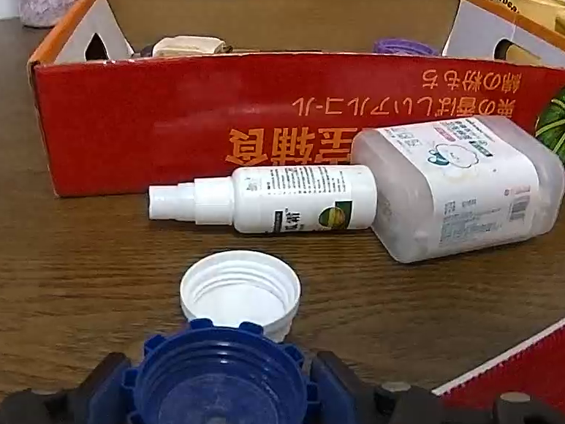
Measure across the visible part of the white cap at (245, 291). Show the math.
Real span ~ 4.1 cm
Edge pixels: (183, 276), (299, 304)
Span in pixels = sqrt((299 - 183)**2 + (304 - 276)**2) = 119 px
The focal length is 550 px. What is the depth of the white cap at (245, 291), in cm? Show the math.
Distance from the camera = focal length * real span / span in pixels = 550 * 4.1 / 119 = 18.9 cm
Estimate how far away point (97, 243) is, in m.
0.232
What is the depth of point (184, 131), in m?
0.244
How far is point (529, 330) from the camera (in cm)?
18.3
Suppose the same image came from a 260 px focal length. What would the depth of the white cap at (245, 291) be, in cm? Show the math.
Distance from the camera = focal length * real span / span in pixels = 260 * 4.1 / 119 = 9.0 cm
